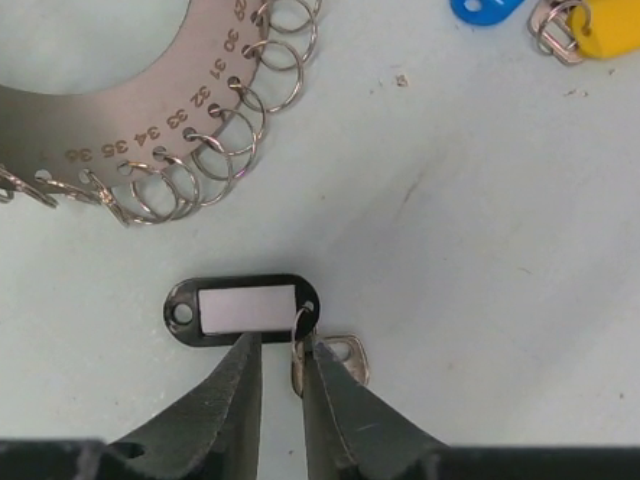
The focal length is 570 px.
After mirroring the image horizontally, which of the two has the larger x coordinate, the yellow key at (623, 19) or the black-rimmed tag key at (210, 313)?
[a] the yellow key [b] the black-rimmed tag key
b
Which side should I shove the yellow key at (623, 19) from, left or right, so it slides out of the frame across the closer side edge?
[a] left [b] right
a
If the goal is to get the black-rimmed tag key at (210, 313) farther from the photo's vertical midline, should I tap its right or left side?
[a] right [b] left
a
